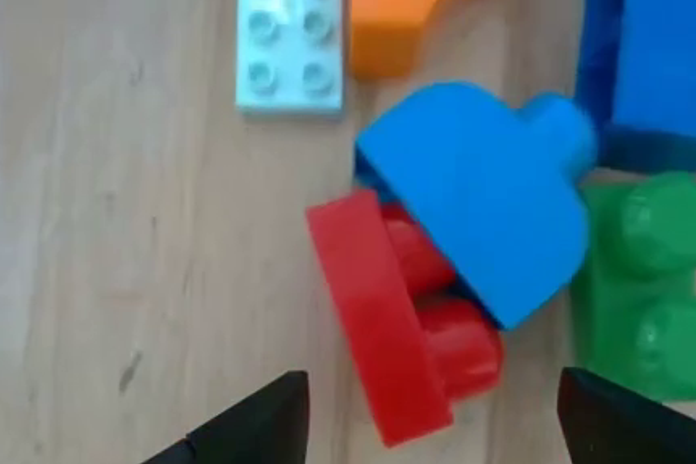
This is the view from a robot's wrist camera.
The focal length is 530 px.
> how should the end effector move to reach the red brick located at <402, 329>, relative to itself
I'd say 5mm to the left, 3mm up and 23mm forward.
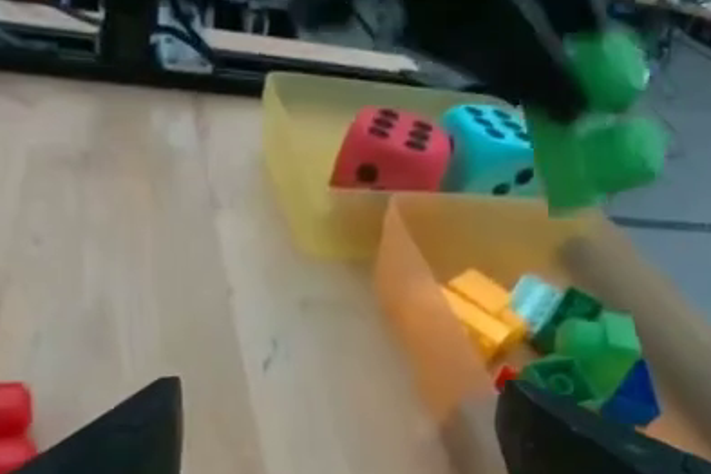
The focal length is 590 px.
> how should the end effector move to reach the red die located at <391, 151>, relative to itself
I'd say 61mm to the right, 10mm up and 340mm forward.
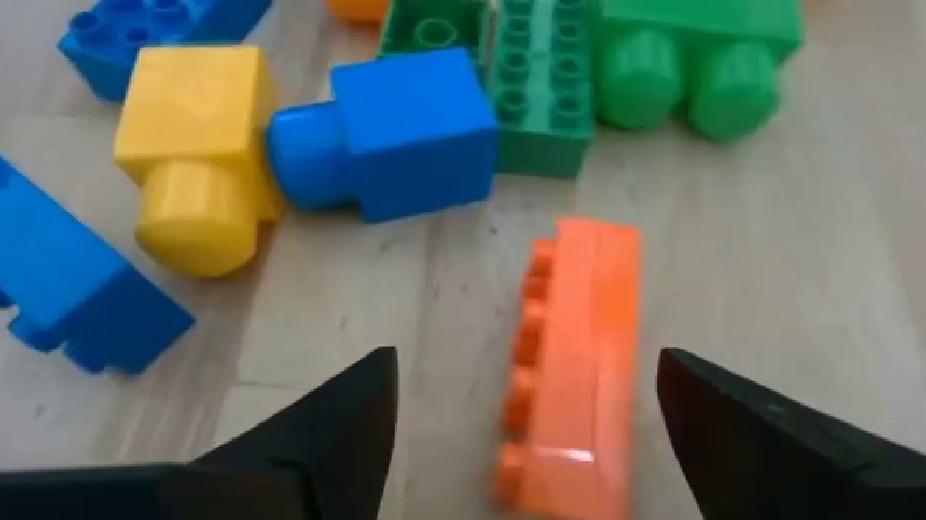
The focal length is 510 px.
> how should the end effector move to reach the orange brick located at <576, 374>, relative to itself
I'd say 9mm to the right, 0mm down and 2mm back.
